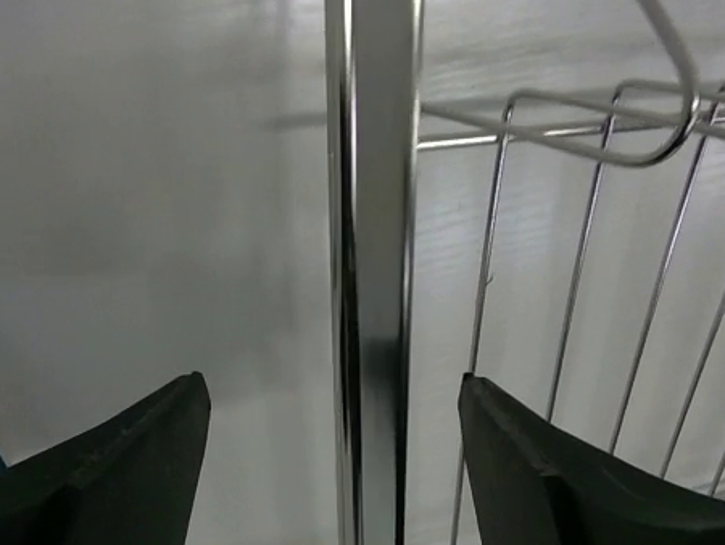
How far is the surface at (x=485, y=416) located from the surface at (x=68, y=368)? A rough figure will do.
12 centimeters
how far away is the surface at (x=671, y=170) from the camera in this shot
A rough figure will do.
20 centimeters
What's the distance from my viewpoint to the surface at (x=648, y=41)? A rough figure will do.
18 centimeters
Estimate the distance between the camera and the surface at (x=62, y=107). A rough figure will do.
14 centimeters
